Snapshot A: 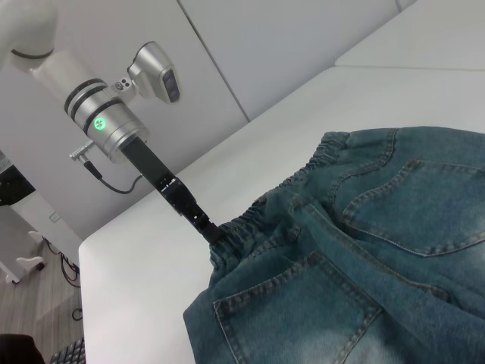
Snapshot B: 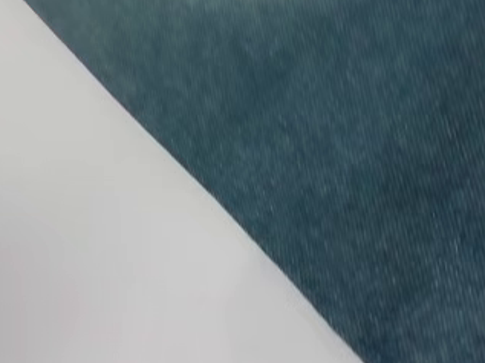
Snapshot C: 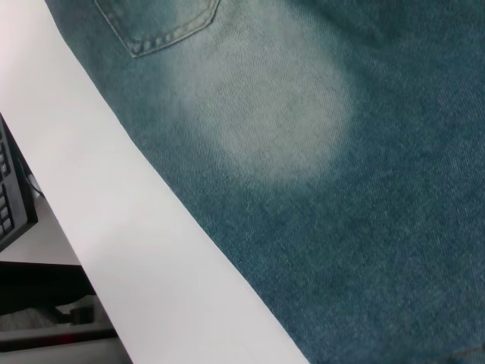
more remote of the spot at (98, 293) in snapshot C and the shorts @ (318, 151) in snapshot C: The spot at (98, 293) in snapshot C.
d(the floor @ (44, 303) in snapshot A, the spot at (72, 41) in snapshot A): 244.8 cm.
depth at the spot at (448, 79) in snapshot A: 59.7 cm.
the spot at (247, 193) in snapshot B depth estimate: 23.8 cm.
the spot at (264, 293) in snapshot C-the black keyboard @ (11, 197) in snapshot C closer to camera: The spot at (264, 293) in snapshot C.
